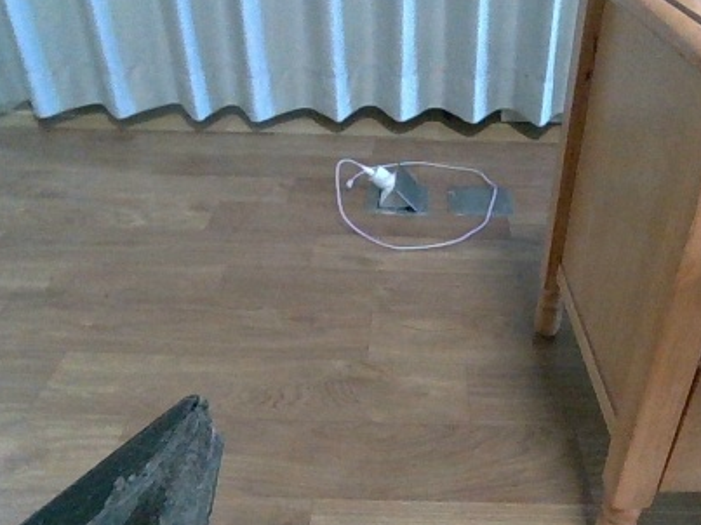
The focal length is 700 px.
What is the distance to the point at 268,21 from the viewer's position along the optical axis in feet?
4.992

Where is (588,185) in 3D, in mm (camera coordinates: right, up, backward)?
(257, 84, -728)

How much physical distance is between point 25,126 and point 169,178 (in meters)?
0.476

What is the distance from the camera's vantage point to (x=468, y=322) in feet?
3.301

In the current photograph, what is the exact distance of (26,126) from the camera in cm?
168.6

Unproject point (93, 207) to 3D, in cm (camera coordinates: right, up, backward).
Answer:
(-46.9, 10.0, -133.5)

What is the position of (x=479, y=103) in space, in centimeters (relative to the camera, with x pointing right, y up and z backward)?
(29.5, 36.4, -157.7)

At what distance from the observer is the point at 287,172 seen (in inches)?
57.20

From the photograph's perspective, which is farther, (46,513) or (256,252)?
(256,252)

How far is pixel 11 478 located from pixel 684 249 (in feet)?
2.403

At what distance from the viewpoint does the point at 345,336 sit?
98.7 centimetres

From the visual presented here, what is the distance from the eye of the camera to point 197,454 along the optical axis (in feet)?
0.309

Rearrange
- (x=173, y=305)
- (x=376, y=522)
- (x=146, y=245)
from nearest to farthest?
(x=376, y=522) → (x=173, y=305) → (x=146, y=245)

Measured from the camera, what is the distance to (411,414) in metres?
0.850

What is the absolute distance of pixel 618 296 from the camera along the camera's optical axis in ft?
2.014

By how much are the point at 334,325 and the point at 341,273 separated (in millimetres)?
138

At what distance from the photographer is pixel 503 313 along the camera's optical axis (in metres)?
1.021

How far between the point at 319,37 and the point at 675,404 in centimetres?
120.5

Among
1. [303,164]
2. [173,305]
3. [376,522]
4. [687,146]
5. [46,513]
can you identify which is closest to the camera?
[46,513]

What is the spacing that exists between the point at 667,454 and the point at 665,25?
1.139ft

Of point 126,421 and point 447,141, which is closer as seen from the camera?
point 126,421

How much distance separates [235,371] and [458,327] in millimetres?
316

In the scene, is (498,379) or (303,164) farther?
(303,164)
